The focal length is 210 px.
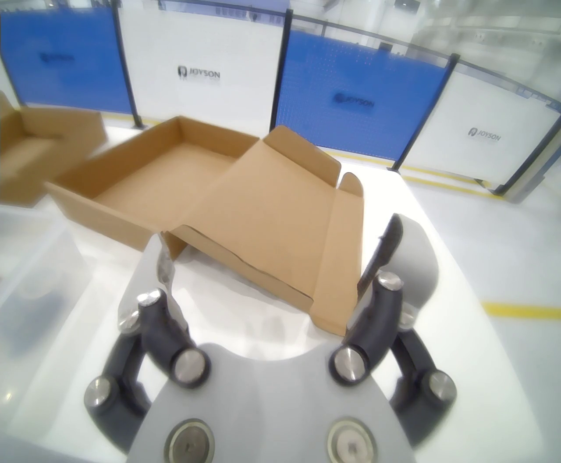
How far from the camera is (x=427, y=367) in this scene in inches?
2.70

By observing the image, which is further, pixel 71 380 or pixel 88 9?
pixel 88 9

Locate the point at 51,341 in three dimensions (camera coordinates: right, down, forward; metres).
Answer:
(-0.243, 0.129, 0.211)

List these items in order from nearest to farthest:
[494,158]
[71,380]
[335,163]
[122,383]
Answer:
1. [122,383]
2. [71,380]
3. [335,163]
4. [494,158]

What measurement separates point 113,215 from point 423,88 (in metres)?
2.649

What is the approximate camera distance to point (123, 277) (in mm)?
274

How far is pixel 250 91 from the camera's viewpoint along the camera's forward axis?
2015mm

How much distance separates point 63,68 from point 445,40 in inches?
143.49

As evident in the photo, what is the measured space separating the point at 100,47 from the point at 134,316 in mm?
2884

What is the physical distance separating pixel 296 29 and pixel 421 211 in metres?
1.988

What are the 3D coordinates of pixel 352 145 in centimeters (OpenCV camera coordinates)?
(88.6, -88.8, 234.8)

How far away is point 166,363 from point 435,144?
120.47 inches

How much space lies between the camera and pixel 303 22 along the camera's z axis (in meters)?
1.634

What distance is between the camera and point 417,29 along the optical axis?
1.597 m

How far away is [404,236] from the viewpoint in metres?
0.089

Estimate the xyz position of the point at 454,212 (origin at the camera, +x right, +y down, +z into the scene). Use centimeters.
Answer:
(190.8, -11.7, 212.1)

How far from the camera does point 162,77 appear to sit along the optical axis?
6.462ft

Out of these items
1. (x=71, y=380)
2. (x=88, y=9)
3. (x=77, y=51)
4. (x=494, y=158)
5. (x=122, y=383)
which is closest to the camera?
(x=122, y=383)

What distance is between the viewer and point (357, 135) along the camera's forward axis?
226.0 centimetres

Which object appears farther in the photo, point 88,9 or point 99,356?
point 88,9

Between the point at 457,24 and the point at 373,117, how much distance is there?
3.203ft

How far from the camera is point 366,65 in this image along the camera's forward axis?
1799 mm
